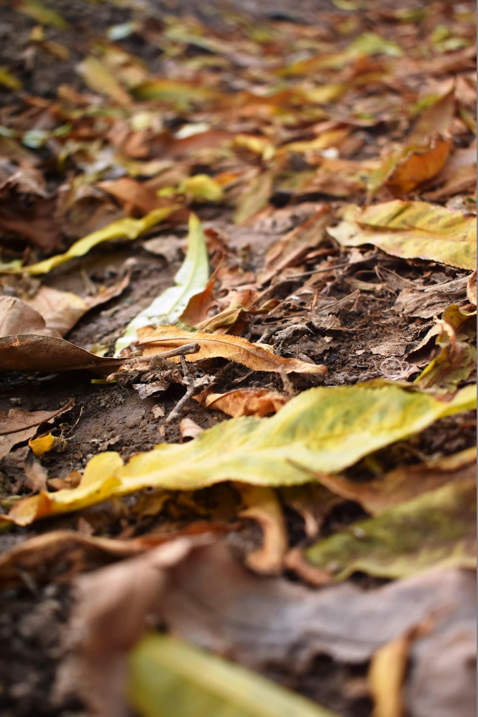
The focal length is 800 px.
Prompt: Identify whichever of the broken leaf fragment at [222, 349] and the elongated green leaf at [176, 293] lies farther from the camera.
Response: elongated green leaf

